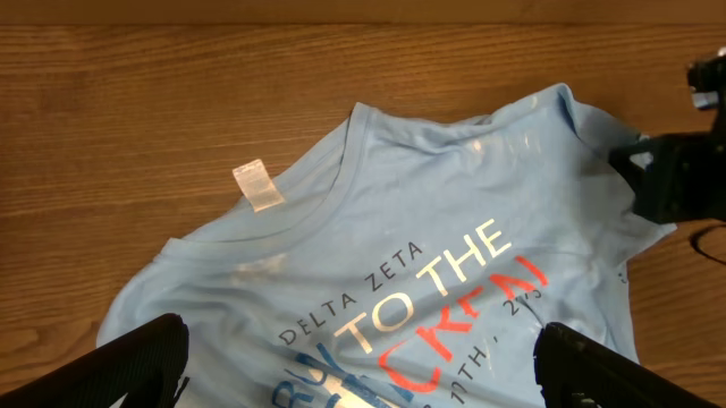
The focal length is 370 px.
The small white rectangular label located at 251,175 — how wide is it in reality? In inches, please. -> 1.1in
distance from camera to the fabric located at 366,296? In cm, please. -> 31.9cm
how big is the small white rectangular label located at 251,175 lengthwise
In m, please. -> 0.044m
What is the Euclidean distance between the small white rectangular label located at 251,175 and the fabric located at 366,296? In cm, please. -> 14.7cm
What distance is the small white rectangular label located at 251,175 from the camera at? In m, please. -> 0.325m
